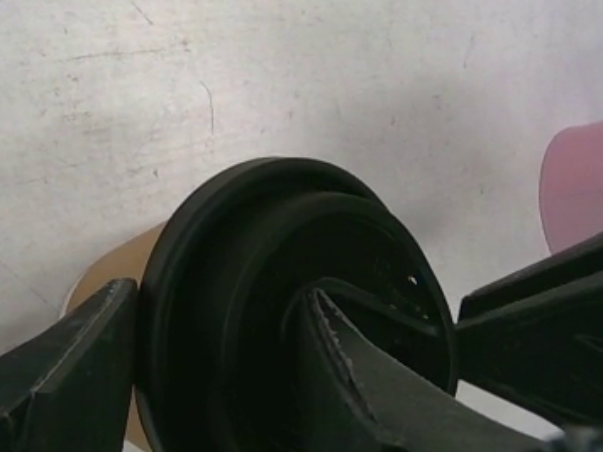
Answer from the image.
Input: Along the viewing direction, how far away is the spot at pixel (261, 381)? Answer in cm. Just the number.
Output: 14.0
Input: Along the viewing direction, how far away is the spot at pixel (581, 19)? Answer in cm. Just the number.
Output: 45.6
Input: Along the viewing direction, how far away is the spot at pixel (104, 181)? Answer in cm. Just the number.
Output: 23.1
Input: Along the viewing direction, how far away is the spot at pixel (144, 144)? Answer in cm. Just the number.
Output: 24.3
